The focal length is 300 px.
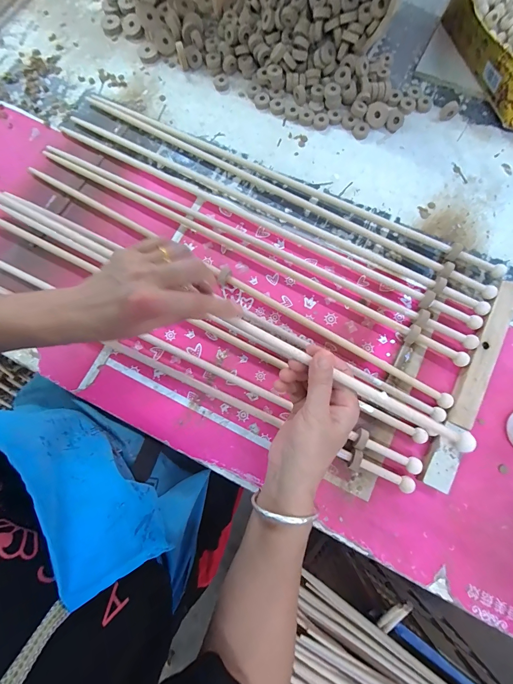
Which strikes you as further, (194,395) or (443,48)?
(443,48)

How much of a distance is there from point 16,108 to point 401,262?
0.697m

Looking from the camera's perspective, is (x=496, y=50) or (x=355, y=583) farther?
(x=355, y=583)

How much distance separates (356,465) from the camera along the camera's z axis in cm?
35.5

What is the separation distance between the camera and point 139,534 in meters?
0.227

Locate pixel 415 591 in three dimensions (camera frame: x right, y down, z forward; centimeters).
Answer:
(47.4, 74.5, 88.3)

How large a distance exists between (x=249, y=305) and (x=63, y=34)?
2.057 feet

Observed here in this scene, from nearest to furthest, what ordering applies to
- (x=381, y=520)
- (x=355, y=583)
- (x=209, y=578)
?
(x=381, y=520) → (x=209, y=578) → (x=355, y=583)

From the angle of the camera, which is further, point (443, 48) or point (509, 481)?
point (443, 48)

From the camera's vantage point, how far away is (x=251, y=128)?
19.10 inches

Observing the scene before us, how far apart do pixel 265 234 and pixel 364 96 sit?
27.7 centimetres

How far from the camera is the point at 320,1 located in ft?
1.416

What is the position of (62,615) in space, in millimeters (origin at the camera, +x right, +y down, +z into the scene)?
(-102, 144, 156)

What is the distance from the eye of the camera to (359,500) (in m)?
0.366

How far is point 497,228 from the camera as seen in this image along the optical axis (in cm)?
43.7

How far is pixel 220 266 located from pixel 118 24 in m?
0.505

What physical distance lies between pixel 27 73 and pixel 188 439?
694mm

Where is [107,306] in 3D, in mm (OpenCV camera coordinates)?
(-131, -31, 261)

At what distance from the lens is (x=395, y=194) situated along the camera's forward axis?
456mm

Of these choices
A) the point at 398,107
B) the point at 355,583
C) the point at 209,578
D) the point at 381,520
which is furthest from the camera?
the point at 355,583

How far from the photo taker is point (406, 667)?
50.0 centimetres

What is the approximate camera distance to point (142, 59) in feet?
1.702

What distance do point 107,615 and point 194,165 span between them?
540mm
